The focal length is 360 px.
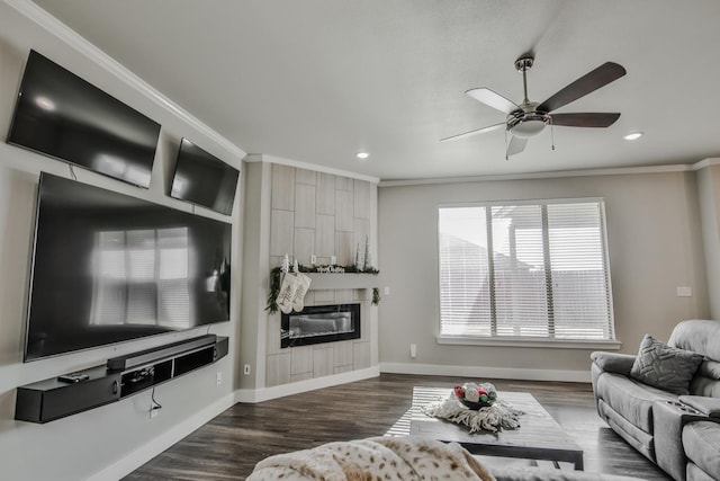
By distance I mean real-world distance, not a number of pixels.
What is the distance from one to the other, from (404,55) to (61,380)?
9.20 feet

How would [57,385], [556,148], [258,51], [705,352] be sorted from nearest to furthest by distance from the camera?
[57,385] < [258,51] < [705,352] < [556,148]

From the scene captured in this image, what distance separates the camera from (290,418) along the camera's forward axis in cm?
348

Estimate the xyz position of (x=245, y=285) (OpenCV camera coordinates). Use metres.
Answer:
(-1.33, 0.52, 4.16)

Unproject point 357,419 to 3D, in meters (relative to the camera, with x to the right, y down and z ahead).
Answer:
(-0.03, 1.73, 3.44)

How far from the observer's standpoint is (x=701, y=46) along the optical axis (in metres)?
2.27

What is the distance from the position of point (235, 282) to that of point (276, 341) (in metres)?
0.85

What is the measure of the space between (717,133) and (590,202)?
1431 mm

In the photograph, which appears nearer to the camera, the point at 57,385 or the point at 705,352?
the point at 57,385

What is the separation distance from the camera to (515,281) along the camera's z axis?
4.94 m

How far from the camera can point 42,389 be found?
5.94ft

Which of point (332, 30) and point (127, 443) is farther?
point (127, 443)

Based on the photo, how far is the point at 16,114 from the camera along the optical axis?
181 cm

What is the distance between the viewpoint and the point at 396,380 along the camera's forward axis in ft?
15.6

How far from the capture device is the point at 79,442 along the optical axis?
217 cm

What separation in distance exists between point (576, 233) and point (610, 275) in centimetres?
67

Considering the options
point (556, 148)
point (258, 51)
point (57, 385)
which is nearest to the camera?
point (57, 385)

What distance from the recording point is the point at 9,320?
1836 mm

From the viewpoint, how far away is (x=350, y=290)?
4.84 meters

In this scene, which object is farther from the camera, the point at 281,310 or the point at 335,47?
the point at 281,310

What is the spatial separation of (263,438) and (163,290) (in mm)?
1514

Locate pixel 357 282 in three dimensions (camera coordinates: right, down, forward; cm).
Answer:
(-4, 55, 475)

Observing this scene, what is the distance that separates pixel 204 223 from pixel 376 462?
2.96 m
